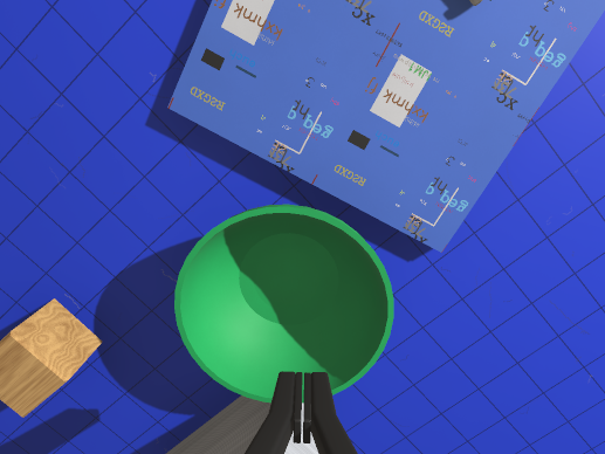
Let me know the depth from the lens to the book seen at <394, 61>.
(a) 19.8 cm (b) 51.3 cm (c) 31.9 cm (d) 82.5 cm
a
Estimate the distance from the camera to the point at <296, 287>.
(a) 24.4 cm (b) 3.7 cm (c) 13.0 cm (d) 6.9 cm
a
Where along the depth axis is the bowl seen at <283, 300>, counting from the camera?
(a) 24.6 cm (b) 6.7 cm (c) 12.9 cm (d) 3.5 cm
a
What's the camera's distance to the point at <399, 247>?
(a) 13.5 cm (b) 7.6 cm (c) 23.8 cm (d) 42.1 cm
c
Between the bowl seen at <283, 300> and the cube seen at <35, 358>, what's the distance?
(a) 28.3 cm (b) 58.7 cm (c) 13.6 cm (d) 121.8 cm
c
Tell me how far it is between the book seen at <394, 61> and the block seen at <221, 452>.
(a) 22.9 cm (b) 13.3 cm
a
